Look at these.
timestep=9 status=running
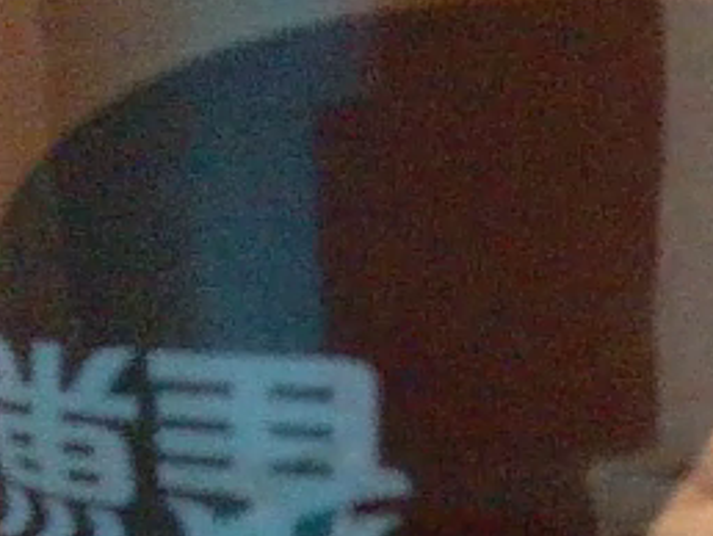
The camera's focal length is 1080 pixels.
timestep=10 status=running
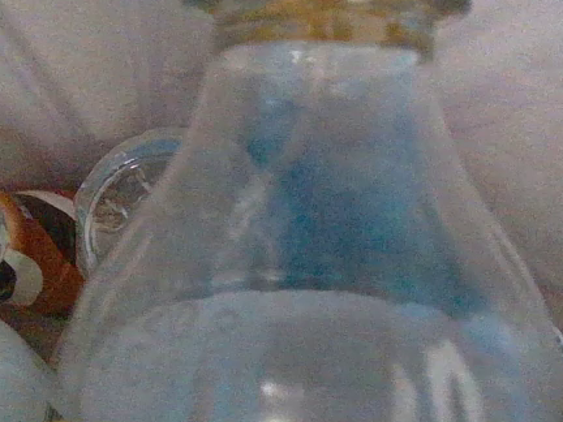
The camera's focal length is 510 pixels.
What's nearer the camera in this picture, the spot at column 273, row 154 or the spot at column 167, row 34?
spot at column 273, row 154
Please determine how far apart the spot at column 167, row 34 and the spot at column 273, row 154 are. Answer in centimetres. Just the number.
11.1
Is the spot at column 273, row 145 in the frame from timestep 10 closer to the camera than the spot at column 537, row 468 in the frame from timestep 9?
no
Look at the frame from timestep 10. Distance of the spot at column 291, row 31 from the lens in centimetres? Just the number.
7.4
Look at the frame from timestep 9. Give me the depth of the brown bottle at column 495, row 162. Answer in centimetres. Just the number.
5.0
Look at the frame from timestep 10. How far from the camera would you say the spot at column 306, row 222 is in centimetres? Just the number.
6.5
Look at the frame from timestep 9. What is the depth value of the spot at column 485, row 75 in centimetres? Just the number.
5.0
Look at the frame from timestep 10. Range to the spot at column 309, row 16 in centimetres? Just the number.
7.3
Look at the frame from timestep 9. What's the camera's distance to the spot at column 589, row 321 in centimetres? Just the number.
5.0
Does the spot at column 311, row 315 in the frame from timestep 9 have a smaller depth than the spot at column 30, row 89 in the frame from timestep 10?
yes
